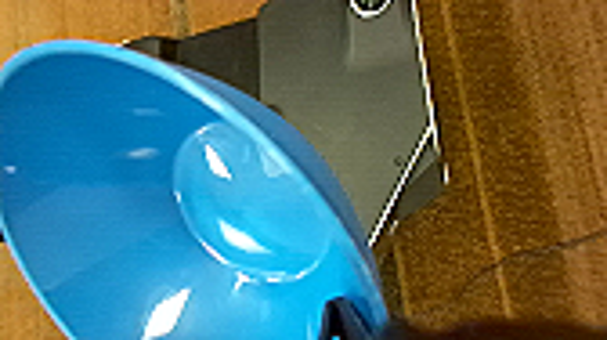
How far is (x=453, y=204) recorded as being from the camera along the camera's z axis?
0.66 meters

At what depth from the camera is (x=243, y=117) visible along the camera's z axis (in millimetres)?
95

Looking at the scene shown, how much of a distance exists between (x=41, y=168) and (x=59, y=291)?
6.4cm

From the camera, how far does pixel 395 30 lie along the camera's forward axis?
425 millimetres

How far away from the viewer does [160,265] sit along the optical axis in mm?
189

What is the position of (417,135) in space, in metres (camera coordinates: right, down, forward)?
(0.135, -0.041, 0.385)

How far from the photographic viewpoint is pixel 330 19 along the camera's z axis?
0.46m

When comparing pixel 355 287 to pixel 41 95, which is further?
pixel 41 95

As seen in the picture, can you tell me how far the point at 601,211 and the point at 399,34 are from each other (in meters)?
0.52

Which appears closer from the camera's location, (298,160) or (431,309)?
(298,160)

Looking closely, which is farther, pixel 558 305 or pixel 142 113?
pixel 558 305

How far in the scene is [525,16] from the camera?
647 millimetres

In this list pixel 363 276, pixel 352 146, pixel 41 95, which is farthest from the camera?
pixel 352 146

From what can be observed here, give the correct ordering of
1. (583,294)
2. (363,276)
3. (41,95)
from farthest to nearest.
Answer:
(583,294) > (41,95) > (363,276)

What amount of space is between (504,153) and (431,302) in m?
0.33

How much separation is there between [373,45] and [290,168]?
389 mm

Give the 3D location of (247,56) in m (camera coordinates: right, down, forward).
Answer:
(-0.087, -0.181, 0.517)

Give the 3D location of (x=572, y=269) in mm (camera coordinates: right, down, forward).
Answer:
(499, 184, 602)

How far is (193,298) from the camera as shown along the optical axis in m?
0.19

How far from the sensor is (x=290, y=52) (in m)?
0.47

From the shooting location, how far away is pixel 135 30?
93.0 cm

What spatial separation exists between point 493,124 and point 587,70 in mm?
188

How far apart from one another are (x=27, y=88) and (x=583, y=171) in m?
0.80
